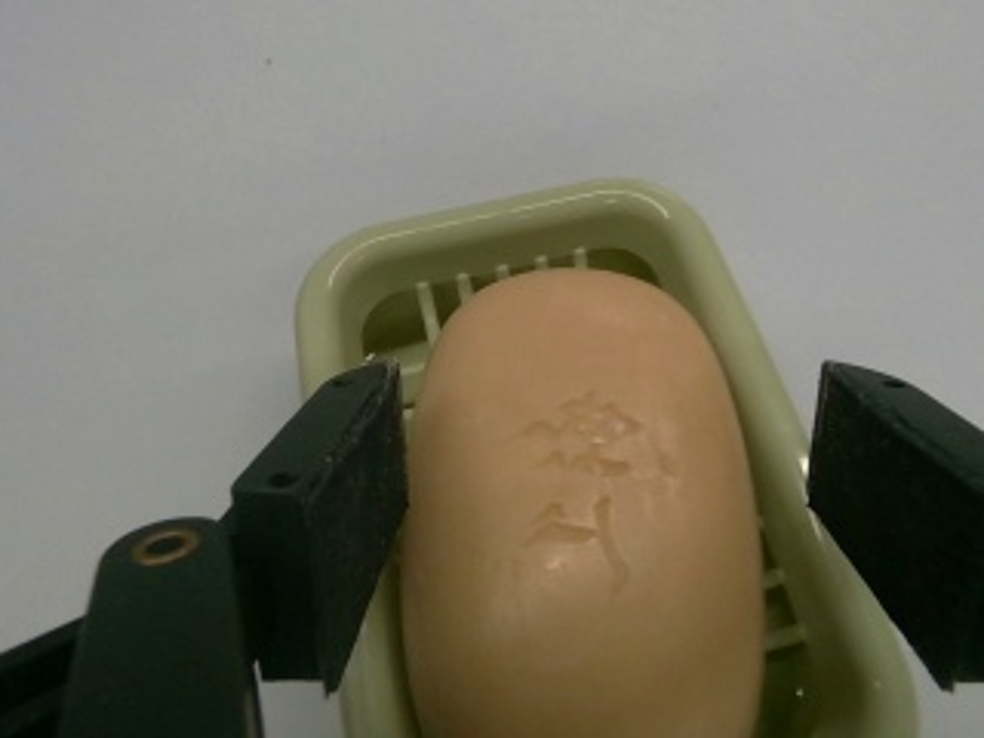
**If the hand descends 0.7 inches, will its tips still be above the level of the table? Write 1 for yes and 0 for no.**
1

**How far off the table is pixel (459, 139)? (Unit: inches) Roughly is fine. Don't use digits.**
zero inches

